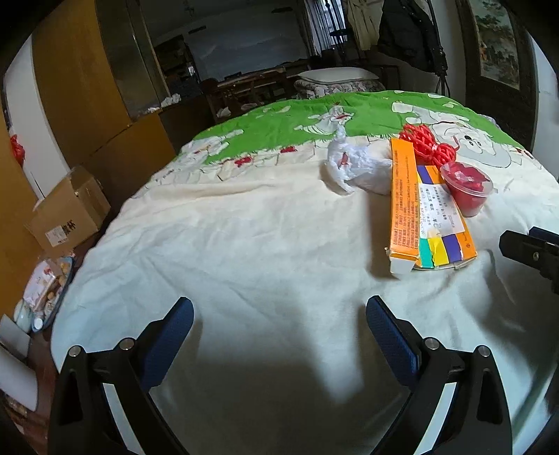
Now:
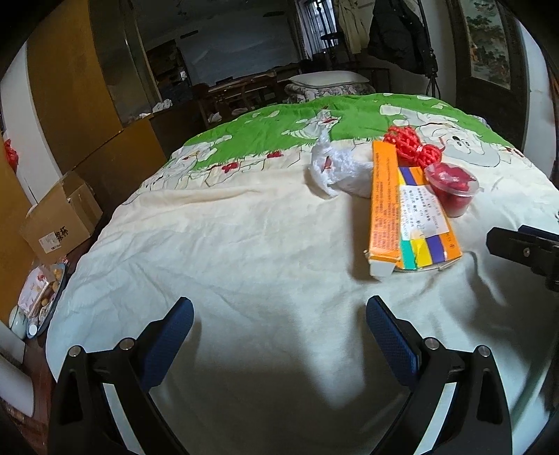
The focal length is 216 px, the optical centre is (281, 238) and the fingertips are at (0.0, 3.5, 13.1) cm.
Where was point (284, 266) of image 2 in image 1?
[302, 262]
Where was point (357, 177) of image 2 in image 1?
[374, 174]
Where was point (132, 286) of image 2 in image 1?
[143, 281]
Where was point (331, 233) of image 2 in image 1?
[348, 230]
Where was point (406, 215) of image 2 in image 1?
[423, 214]
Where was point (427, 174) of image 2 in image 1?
[443, 173]
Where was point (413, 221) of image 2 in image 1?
[430, 220]
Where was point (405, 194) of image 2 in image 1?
[422, 192]
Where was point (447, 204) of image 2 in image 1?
[462, 204]
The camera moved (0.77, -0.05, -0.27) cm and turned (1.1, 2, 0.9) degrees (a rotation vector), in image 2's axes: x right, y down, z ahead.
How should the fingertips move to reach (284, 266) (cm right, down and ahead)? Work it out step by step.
Match in image 1: (302, 262)
Lens distortion: small
Corrected for the turn = (302, 262) rotated by (-1.1, -2, -0.9) degrees = (295, 266)
Disparity in x = 295 − 284 = 11 px
Pixels from centre = 295 − 281 = 14 px
Depth = (focal length × move right − pixels from centre × move ahead) ÷ disparity = (216 × 0.77 − 14 × (-0.27)) ÷ 11 = (166.32 − (-3.78)) ÷ 11 = 170.1 ÷ 11 = 15.5 cm
Right of the camera = (x − centre x) × depth ÷ focal length = (284 − 281) × 15.5 ÷ 216 = 0.2 cm
Down from the camera = (y − centre y) × depth ÷ focal length = (266 − 238) × 15.5 ÷ 216 = 2.0 cm
From the fingertips = (right, down, depth) − fingertips = (0.2, 2.0, 15.5) − (0.0, 3.5, 13.1) = (0.2, -1.5, 2.4) cm
Would the fingertips close on that exact spot? no
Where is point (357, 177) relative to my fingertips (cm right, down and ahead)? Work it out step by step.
Match in image 1: (374, 174)
Lens distortion: too large to triangulate
Depth ≈ 18.2 cm
Right of the camera ≈ 6.9 cm
Down from the camera ≈ -5.5 cm
From the fingertips = (right, down, depth) − fingertips = (6.9, -5.5, 18.2) − (0.0, 3.5, 13.1) = (6.9, -9.0, 5.1) cm
Would the fingertips close on that exact spot? no
